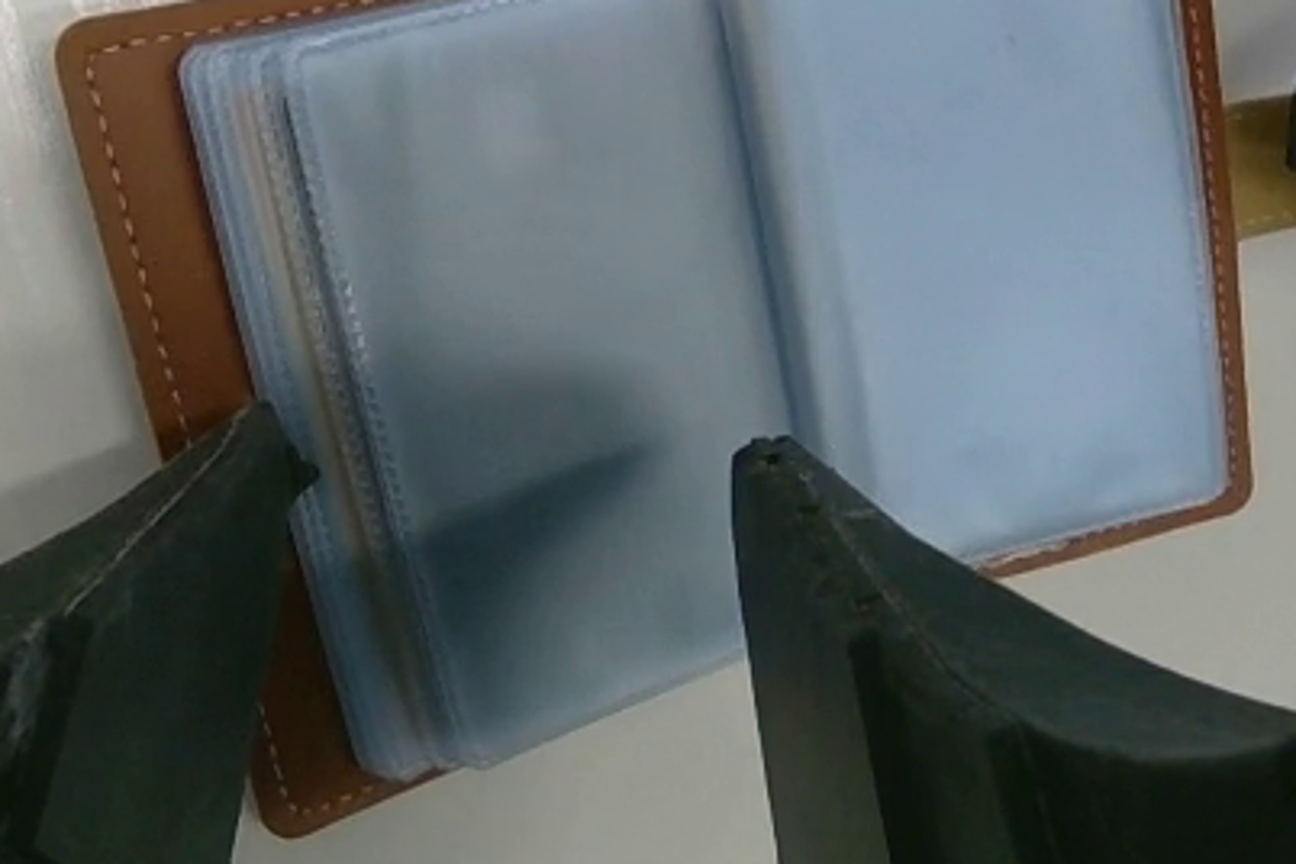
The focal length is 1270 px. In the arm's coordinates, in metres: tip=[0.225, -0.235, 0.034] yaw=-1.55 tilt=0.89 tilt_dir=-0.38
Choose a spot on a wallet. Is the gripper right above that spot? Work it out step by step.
Wallet: at (852, 172)
Spot straight below the gripper: (504, 458)
Error right in the image ≈ 0.050 m
Error up in the image ≈ 0.036 m
Image right, in the arm's axes = (cos(yaw), sin(yaw)) = (cos(-1.55), sin(-1.55)) = (0.021, -1.000)
Image up, in the arm's axes = (-sin(yaw), cos(yaw)) = (1.000, 0.021)
Move = error right · image right + error up · image up = 0.050 · (0.021, -1.000) + 0.036 · (1.000, 0.021) = (0.037, -0.049) m
New position = tip + move = (0.225, -0.235) + (0.037, -0.049) = (0.262, -0.284) m
Length of the move = √(0.037² + (-0.049)²) = 0.061 m
Lined up (within 0.02 m)? 0.061 ≥ 0.02, so no
